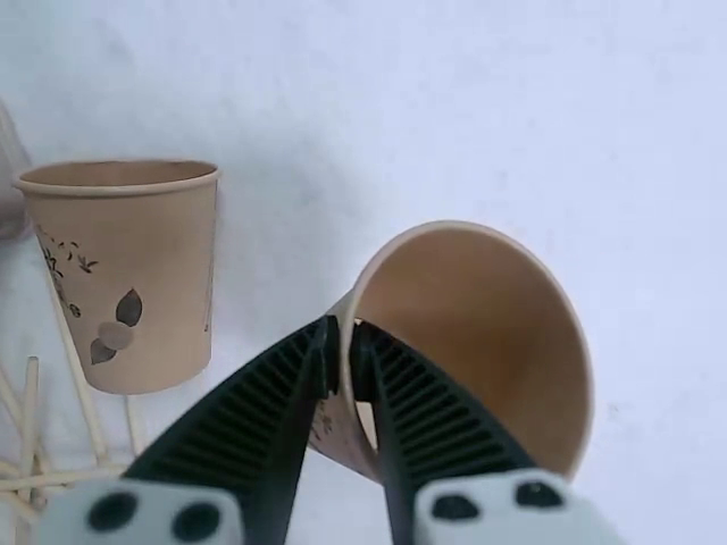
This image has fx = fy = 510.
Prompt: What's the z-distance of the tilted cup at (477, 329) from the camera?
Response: 7.9 inches.

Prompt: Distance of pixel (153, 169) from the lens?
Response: 9.3 inches.

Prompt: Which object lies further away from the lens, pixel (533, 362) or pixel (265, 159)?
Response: Pixel (265, 159).

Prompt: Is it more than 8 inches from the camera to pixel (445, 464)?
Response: No.

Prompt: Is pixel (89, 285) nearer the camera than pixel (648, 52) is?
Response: Yes.

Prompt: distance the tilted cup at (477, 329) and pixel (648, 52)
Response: 5.8 inches.

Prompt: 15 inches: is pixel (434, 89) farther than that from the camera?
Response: No.

